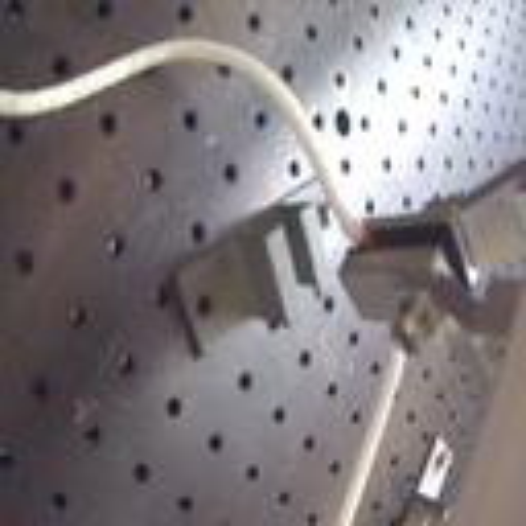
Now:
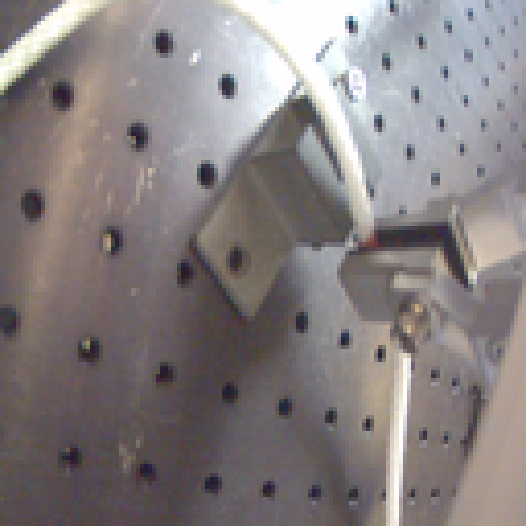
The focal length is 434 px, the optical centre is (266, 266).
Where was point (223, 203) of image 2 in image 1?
[205, 258]
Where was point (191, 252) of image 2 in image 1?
[169, 284]
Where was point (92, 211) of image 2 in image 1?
[107, 217]
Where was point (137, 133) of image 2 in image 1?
[155, 177]
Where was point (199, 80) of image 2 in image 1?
[210, 158]
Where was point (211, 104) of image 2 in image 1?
[215, 181]
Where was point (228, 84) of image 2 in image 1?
[232, 172]
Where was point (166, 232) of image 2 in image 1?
[156, 259]
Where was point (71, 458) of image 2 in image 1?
[39, 390]
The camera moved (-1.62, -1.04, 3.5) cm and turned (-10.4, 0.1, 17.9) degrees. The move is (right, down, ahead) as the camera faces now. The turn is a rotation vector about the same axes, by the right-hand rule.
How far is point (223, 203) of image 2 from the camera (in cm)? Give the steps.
Match in image 1: (205, 258)
Lens distortion: too large to triangulate
Depth ≈ 13.9 cm
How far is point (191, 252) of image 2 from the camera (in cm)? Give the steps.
Match in image 1: (169, 284)
Lens distortion: small
Without the rotation = (169, 284) rotated by (10.4, -0.1, -17.9) degrees = (166, 235)
Disparity in x = 166 − 191 = -25 px
Pixels from centre = 166 − 266 = -100 px
Depth = (focal length × move right − pixels from centre × move ahead) ÷ disparity = (434 × (-1.62) − (-100) × 3.5) ÷ (-25) = (-703.08 − (-350)) ÷ (-25) = -353.08 ÷ (-25) = 14.1 cm
